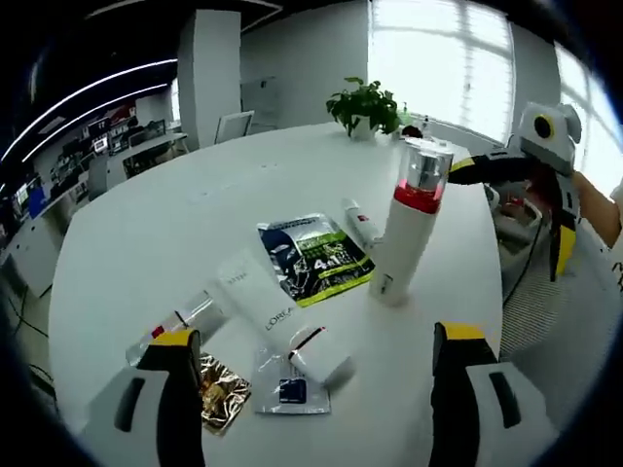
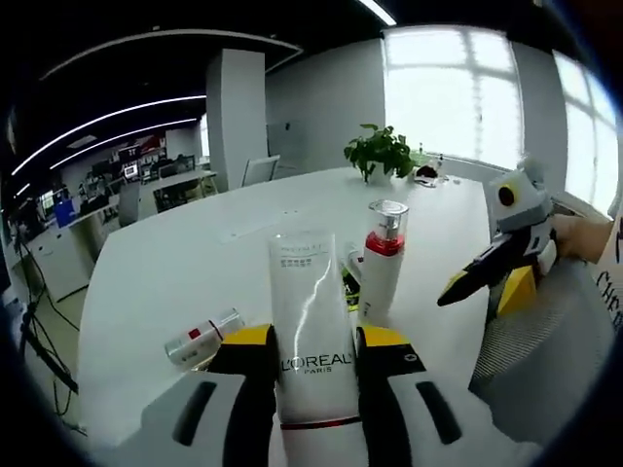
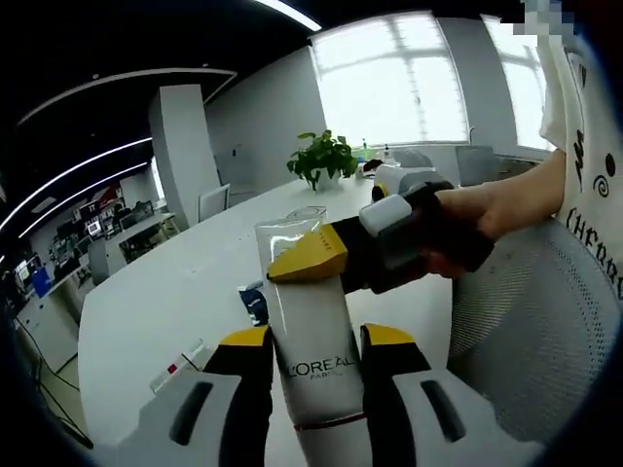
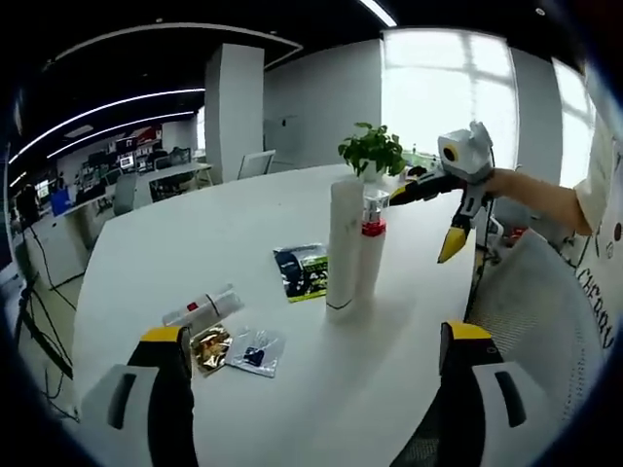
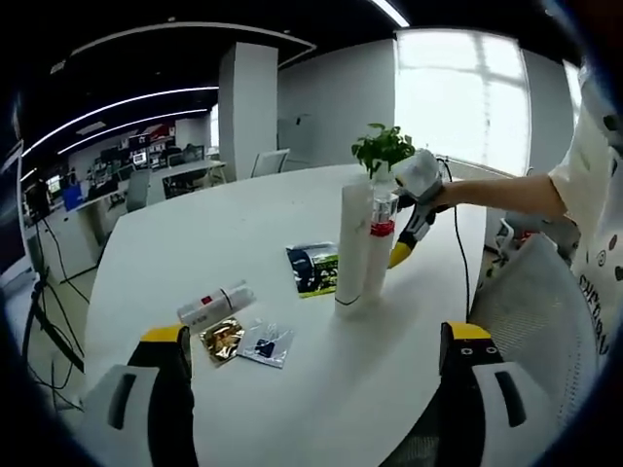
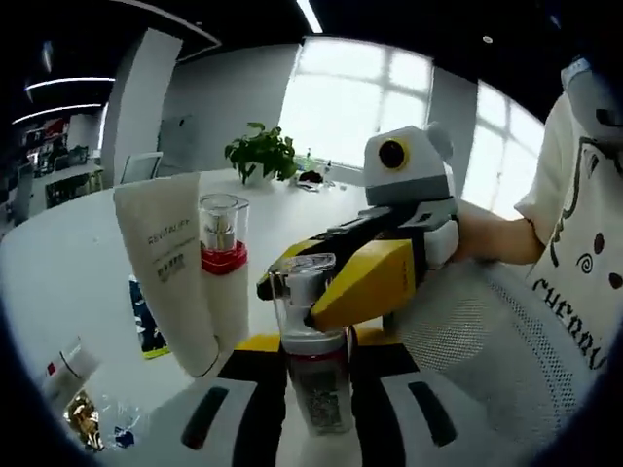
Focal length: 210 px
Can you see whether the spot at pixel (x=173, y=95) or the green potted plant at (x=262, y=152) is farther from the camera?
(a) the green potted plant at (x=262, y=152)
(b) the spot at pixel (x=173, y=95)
(b) the spot at pixel (x=173, y=95)
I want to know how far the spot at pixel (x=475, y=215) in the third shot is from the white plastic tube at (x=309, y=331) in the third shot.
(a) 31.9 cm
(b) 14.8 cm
(b) 14.8 cm
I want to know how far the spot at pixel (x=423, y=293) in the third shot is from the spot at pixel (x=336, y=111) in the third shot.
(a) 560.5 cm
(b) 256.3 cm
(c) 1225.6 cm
(b) 256.3 cm
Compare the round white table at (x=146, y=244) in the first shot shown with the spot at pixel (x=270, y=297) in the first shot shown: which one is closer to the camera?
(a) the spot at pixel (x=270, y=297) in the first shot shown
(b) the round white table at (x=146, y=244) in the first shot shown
(a) the spot at pixel (x=270, y=297) in the first shot shown
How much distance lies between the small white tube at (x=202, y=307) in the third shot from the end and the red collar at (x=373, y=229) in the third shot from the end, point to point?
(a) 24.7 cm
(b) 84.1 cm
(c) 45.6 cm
(a) 24.7 cm
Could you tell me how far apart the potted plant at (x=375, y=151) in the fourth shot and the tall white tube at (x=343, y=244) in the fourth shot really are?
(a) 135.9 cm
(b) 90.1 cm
(b) 90.1 cm
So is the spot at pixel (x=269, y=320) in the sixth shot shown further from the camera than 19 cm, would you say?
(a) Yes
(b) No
(a) Yes
